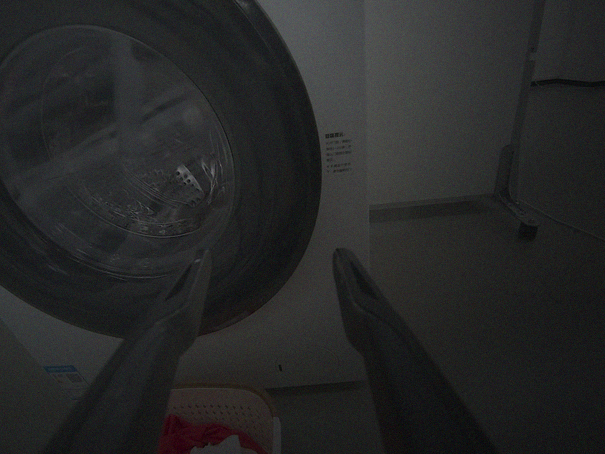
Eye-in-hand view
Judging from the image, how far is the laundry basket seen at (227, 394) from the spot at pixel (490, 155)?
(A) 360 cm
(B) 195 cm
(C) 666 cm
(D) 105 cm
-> (D) 105 cm
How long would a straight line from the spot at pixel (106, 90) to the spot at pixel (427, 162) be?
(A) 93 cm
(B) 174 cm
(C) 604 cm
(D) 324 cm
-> (A) 93 cm
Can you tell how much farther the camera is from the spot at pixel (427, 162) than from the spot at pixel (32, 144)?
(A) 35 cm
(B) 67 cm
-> (B) 67 cm
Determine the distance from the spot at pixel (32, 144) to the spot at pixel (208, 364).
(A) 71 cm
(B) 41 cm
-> (B) 41 cm
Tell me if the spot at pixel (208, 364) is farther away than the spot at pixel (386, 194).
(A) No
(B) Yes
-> (A) No
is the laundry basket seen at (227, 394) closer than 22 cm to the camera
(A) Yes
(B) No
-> (B) No
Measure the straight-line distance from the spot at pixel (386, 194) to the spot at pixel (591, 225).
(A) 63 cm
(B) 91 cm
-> (A) 63 cm
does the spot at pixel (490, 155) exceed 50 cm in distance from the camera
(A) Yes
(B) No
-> (A) Yes
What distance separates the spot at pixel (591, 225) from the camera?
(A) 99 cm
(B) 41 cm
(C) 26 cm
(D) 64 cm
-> (A) 99 cm
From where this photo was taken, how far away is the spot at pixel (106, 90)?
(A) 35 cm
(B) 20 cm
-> (A) 35 cm
